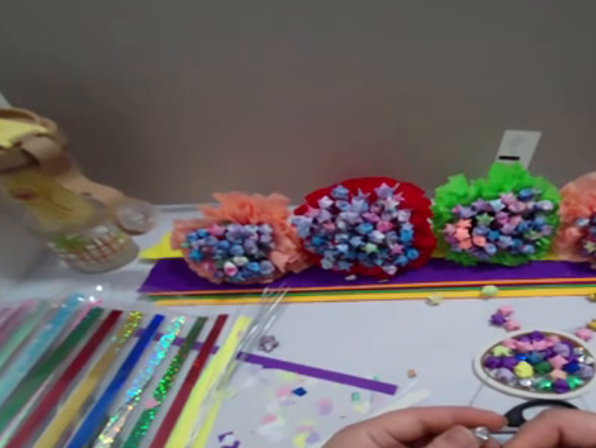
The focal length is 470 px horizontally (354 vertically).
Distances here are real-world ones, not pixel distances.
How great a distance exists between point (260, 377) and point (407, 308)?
143mm

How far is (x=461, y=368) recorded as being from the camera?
32.5cm

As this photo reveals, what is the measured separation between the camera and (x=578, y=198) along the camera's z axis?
1.261ft

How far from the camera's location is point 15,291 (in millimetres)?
521

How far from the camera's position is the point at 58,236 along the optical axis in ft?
1.658

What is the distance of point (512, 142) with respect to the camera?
497 millimetres

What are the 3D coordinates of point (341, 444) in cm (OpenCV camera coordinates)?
(2.0, 14.4, 21.4)

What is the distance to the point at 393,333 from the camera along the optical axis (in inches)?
14.67

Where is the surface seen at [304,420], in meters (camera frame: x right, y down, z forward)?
(0.004, 0.185, 0.317)

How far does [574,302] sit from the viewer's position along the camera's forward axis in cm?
36.1

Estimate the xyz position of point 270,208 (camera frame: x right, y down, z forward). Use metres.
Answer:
(-0.018, -0.015, 0.434)

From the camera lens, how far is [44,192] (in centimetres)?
46.2

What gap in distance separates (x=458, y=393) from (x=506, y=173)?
0.253 metres

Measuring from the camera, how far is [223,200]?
44.5 cm
